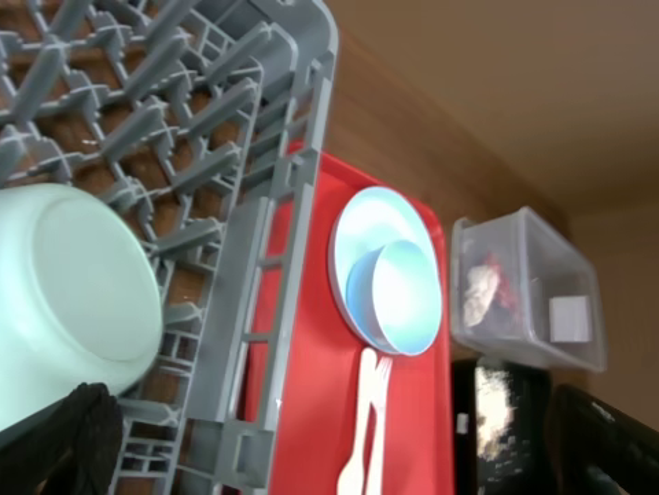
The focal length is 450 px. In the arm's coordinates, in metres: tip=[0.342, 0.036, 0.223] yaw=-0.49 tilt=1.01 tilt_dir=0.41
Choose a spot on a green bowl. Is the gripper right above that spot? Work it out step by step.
Green bowl: pixel (13, 310)
Spot straight below the gripper: (50, 380)
Gap right in the picture ≈ -0.042 m
Gap up in the picture ≈ 0.028 m
Picture right, in the arm's axes = (cos(yaw), sin(yaw)) = (cos(-0.49), sin(-0.49)) = (0.882, -0.471)
Picture up, in the arm's axes = (-sin(yaw), cos(yaw)) = (0.471, 0.882)
Move = gap right · picture right + gap up · picture up = -0.042 · (0.882, -0.471) + 0.028 · (0.471, 0.882) = (-0.024, 0.044) m
Target = tip + move = (0.342, 0.036) + (-0.024, 0.044) = (0.318, 0.080) m
Length of the move = √((-0.024)² + 0.044²) = 0.050 m
Lined up (within 0.02 m)? 0.050 ≥ 0.02, so no
